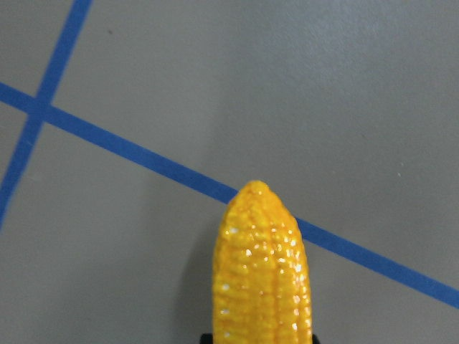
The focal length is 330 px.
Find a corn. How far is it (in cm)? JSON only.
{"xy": [260, 283], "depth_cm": 13.2}
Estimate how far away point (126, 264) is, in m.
0.194
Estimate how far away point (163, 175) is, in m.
0.191
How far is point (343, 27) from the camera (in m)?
0.187
